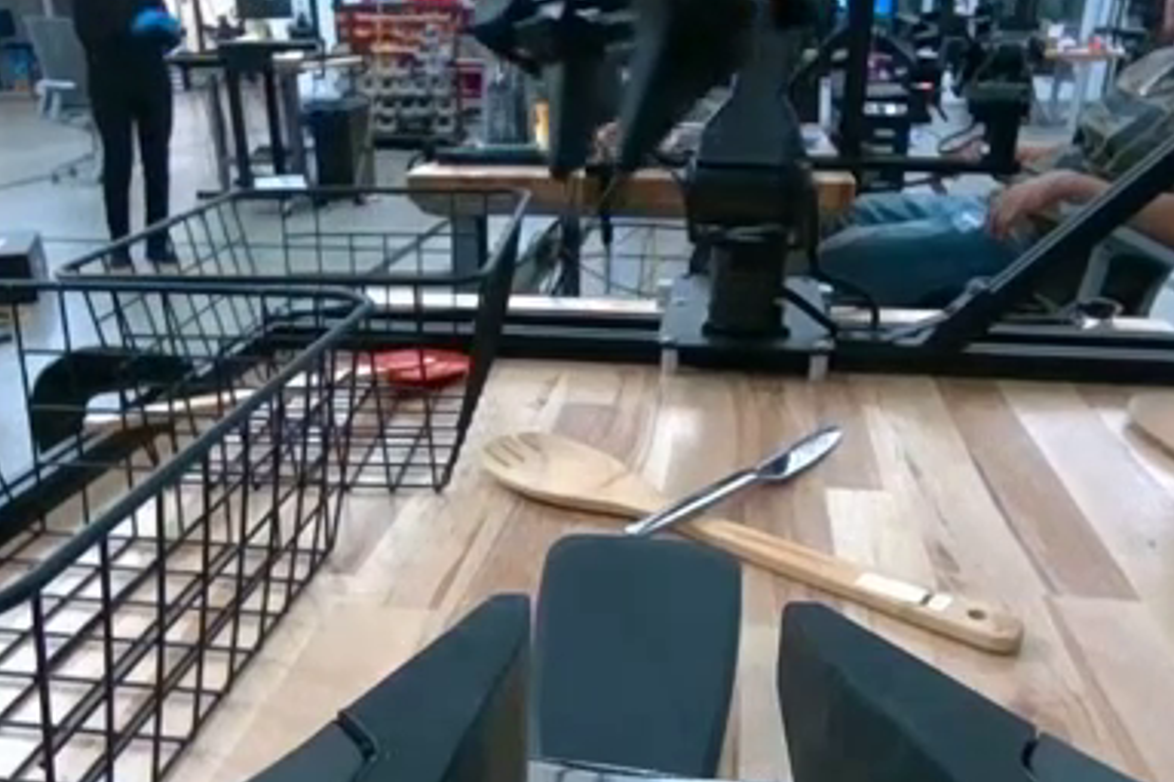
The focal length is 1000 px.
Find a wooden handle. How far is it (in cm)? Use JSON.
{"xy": [973, 621], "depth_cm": 37.9}
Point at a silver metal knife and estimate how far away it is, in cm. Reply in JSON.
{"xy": [746, 479], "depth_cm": 48.5}
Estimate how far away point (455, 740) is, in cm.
7.2
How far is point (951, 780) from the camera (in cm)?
6.7
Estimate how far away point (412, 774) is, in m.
0.068
